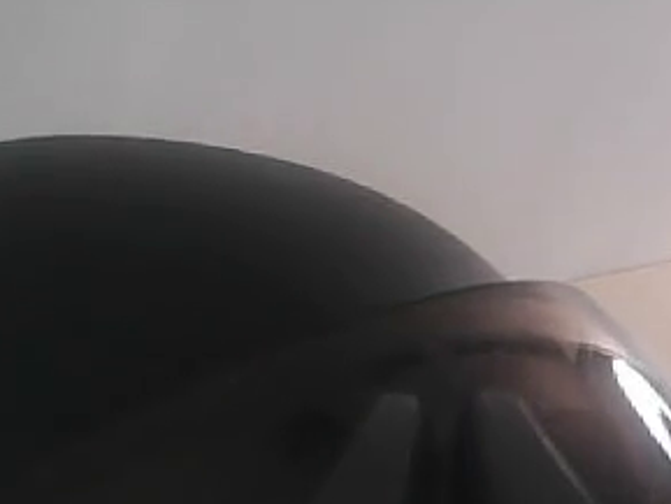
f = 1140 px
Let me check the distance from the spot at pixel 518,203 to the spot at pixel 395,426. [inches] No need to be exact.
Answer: 36 inches
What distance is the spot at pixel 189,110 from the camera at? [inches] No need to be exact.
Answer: 29 inches
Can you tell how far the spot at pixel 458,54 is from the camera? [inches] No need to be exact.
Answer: 33 inches
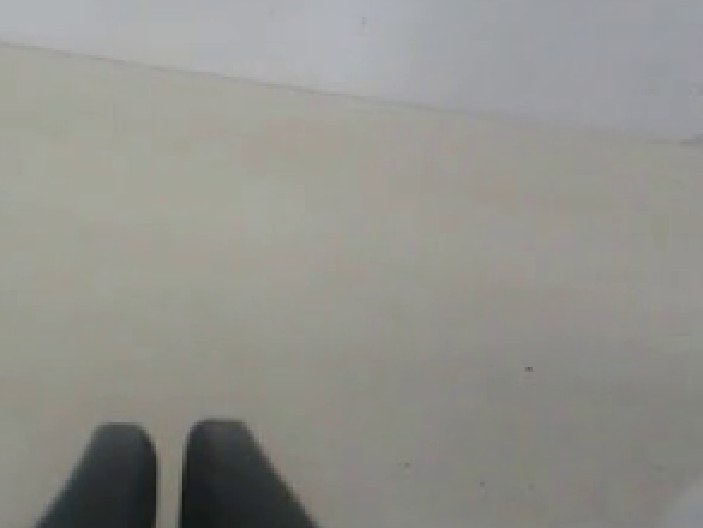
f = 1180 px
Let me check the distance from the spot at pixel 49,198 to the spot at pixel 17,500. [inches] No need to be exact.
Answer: 7 inches
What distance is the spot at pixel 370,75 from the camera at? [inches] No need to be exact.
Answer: 27 inches
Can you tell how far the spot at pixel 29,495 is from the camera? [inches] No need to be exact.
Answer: 15 inches
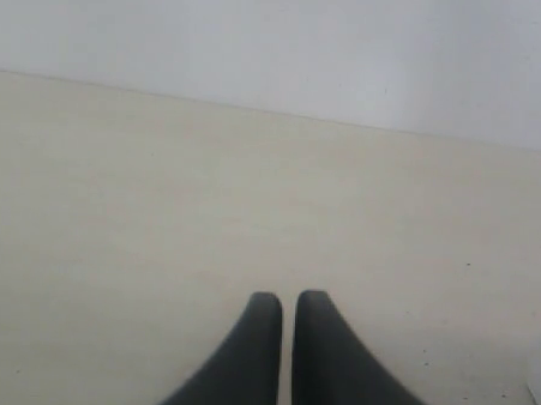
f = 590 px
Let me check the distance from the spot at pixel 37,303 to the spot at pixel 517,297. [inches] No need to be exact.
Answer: 14 inches
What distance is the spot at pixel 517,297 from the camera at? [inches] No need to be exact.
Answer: 18 inches
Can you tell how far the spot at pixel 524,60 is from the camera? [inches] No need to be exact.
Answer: 25 inches
